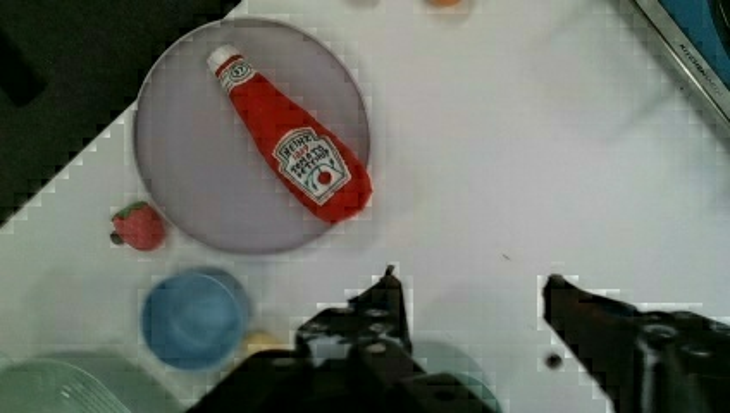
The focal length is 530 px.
How far away does the spot at pixel x=674, y=265 sit from the point where this was shot? Roughly is fine.
58 centimetres
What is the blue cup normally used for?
It is normally used for holding drinks.
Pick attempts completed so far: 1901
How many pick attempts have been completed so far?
So far, 1901 pick attempts have been completed.
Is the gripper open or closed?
The gripper is open.
Estimate, in the real 3D scene, the distance from the plate at x=198, y=155 to the ketchup at x=296, y=150. Roughly is fine.
12 centimetres
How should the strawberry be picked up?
Gently, with a light grip.
